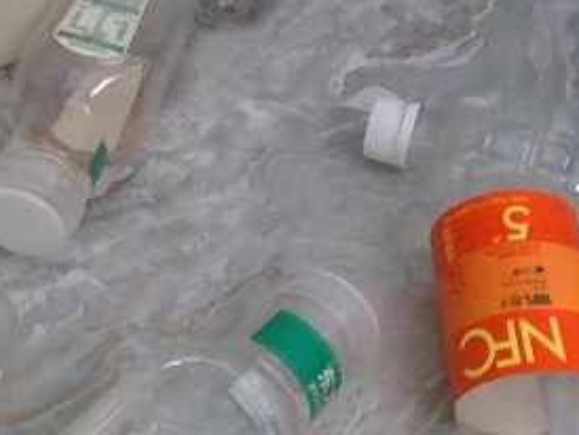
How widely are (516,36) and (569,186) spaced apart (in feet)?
0.608

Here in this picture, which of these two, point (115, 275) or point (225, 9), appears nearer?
point (115, 275)

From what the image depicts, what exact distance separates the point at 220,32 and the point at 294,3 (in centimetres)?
5.9

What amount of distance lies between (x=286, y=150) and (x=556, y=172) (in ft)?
0.398

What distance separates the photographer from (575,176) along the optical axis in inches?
14.34

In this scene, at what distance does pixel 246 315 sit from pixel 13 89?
162 millimetres

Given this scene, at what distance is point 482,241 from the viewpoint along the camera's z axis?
0.325 m

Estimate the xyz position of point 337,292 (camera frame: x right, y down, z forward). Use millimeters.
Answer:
(16, 26, 300)

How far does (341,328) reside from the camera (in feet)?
0.959

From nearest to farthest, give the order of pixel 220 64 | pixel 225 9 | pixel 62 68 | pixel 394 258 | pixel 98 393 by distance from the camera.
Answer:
1. pixel 98 393
2. pixel 62 68
3. pixel 394 258
4. pixel 220 64
5. pixel 225 9

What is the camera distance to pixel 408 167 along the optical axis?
40.1 centimetres

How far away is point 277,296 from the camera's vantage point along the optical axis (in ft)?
0.973

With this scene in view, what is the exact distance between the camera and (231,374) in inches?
10.11

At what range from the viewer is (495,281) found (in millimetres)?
314

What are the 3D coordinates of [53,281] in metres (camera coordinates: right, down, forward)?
(-0.095, 0.026, 0.327)

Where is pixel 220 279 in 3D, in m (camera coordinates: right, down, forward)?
(-0.029, 0.026, 0.349)

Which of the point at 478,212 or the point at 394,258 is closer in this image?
the point at 478,212

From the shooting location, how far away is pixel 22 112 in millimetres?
331

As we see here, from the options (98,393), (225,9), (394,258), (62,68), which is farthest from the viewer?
(225,9)

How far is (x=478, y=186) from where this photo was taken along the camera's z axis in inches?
15.52

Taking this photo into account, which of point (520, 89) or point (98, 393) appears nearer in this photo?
point (98, 393)

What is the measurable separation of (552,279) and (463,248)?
0.034 meters

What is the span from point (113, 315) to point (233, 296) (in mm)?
51
